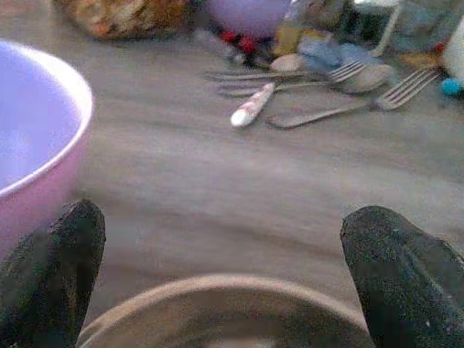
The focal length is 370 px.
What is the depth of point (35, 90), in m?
0.163
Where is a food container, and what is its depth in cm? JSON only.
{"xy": [109, 10], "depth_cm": 34.0}
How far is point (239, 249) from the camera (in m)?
0.169
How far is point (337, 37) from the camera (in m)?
0.411
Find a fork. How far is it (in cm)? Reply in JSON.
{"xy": [402, 92], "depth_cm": 34.0}
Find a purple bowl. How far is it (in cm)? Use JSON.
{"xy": [250, 10], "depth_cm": 37.8}
